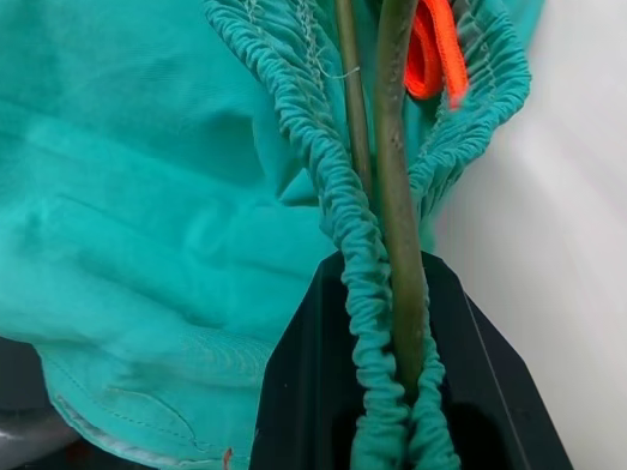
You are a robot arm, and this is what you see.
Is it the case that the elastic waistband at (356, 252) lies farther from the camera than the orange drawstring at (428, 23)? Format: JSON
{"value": false}
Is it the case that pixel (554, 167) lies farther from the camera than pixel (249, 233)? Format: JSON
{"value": true}
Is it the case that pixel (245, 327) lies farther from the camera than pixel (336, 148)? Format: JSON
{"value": true}
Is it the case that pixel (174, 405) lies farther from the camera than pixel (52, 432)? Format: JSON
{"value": false}
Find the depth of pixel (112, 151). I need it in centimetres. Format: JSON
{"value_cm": 13.1}
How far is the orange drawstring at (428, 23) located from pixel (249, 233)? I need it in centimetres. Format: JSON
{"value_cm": 6.7}
